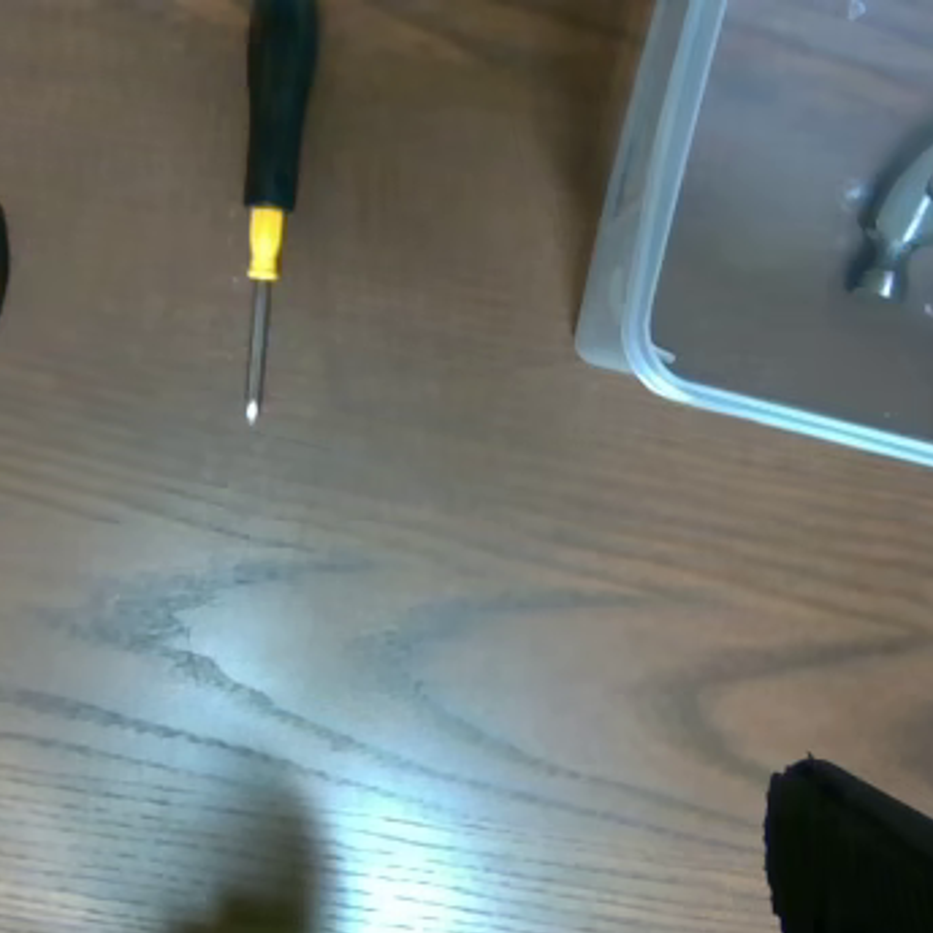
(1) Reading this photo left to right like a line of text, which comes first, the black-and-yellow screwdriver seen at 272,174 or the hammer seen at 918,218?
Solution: the black-and-yellow screwdriver
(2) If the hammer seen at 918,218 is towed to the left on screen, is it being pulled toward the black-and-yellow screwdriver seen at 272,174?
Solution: yes
